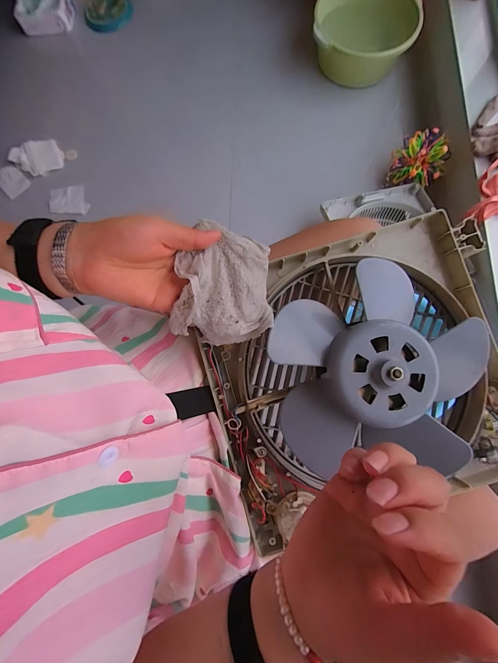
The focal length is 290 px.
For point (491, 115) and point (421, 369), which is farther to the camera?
point (491, 115)

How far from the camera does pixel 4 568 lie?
161 millimetres

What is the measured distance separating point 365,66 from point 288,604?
4.749 feet

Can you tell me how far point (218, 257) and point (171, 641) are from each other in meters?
0.32

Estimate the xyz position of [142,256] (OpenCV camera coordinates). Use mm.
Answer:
(-92, -65, 254)

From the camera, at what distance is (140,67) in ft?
4.23

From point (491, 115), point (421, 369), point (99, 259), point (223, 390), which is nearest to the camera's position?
point (99, 259)

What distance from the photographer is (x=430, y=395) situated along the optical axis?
0.940 feet

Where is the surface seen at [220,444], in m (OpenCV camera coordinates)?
(-0.033, 0.127, 0.329)

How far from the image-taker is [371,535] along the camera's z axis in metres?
0.19

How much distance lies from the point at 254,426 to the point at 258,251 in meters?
0.20

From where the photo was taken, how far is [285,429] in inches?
12.36

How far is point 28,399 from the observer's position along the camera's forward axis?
7.81 inches

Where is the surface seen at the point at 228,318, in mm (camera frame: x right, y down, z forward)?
(-20, -12, 285)

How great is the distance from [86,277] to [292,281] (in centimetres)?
22.9

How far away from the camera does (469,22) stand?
1.02 m

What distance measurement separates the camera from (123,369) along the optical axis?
253 millimetres

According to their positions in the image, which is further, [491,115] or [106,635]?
[491,115]

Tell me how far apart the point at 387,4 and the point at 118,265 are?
56.43 inches

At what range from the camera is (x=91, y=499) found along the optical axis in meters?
0.20

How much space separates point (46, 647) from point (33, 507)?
7.4 cm

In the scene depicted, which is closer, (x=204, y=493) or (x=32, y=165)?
(x=204, y=493)

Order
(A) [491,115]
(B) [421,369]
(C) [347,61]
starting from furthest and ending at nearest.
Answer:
(C) [347,61] > (A) [491,115] > (B) [421,369]
